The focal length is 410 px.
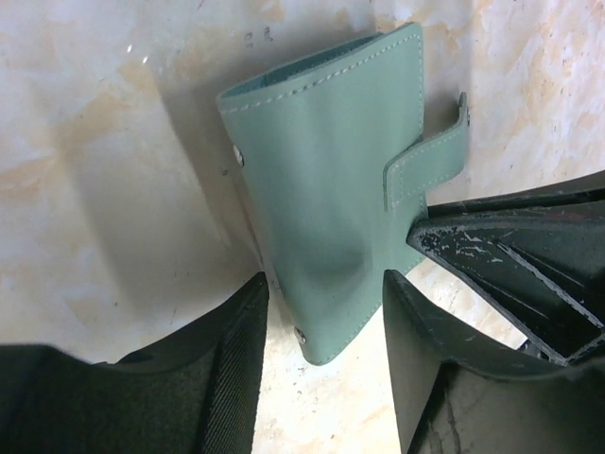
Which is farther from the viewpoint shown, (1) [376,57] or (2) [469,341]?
(1) [376,57]

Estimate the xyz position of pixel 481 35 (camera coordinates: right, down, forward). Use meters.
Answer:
(0.085, -0.091, 0.188)

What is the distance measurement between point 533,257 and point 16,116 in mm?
170

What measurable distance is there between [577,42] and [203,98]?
9.80 inches

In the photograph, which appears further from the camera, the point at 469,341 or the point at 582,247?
the point at 582,247

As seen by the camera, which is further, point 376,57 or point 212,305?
point 212,305

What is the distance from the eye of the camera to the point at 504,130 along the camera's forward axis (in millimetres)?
223

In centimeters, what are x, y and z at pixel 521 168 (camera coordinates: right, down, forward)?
(13.8, -3.7, 24.8)

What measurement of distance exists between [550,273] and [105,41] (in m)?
0.17

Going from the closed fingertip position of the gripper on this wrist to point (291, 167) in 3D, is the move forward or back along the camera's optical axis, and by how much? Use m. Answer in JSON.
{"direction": "back", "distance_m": 0.035}

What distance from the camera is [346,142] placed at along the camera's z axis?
4.88 inches

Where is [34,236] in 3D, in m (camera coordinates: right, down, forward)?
(-0.068, 0.003, 0.108)

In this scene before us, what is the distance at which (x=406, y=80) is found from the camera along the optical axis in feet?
0.44

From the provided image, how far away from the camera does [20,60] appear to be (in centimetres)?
9.6

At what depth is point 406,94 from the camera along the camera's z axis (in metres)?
0.14

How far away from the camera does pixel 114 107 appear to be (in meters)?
0.11

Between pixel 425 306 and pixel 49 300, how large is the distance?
10.1cm

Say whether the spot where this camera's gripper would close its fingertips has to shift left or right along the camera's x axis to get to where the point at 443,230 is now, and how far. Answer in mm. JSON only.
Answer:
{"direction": "right", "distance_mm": 49}

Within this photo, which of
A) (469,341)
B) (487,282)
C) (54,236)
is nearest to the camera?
(469,341)

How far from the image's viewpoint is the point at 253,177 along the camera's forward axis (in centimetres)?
11.7

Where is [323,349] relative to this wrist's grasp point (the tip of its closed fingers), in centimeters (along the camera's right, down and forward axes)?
(-0.1, 2.7, 0.6)

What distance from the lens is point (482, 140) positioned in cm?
21.3

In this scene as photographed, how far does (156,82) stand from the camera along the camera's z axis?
114 mm

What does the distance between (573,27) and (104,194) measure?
275mm

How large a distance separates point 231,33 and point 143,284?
0.08 metres

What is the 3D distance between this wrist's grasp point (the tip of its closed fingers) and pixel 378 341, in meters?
0.08

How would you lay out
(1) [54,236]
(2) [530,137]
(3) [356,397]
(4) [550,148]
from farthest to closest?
(4) [550,148] → (2) [530,137] → (3) [356,397] → (1) [54,236]
